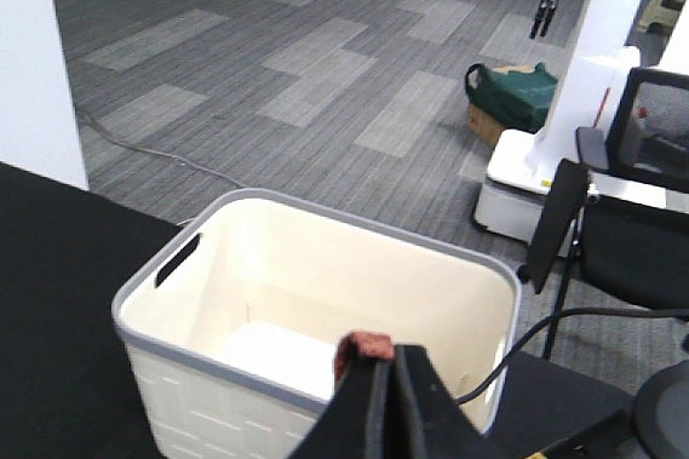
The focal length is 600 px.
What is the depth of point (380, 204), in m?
2.401
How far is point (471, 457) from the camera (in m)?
0.078
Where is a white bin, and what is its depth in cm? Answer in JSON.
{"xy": [233, 321], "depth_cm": 79.8}
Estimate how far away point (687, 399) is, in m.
0.365
